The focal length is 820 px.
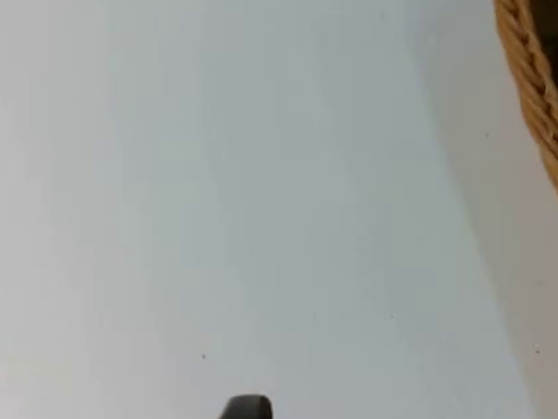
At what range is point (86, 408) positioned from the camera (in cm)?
40.0

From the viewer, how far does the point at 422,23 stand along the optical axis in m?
0.44

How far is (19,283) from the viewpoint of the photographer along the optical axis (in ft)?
1.38

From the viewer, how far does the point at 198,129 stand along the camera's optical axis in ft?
1.43

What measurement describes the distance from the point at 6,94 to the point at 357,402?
24.6 centimetres

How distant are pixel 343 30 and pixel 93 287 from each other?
0.19m

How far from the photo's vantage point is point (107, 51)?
45.1 centimetres

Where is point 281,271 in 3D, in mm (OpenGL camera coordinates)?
(1, -31, -413)

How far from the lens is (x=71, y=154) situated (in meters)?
0.44

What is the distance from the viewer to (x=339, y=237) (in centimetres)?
41.5

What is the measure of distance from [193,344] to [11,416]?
3.63 inches

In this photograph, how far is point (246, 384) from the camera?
398 millimetres

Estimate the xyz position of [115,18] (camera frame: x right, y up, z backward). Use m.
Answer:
(-0.089, 0.105, -0.456)

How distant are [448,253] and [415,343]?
4.8 centimetres

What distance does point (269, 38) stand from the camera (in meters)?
0.45

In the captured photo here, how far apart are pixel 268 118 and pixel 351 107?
4.4 centimetres

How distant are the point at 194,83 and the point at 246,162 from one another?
2.09 inches

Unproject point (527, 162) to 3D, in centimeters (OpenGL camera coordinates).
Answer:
(12.8, 2.4, -41.8)
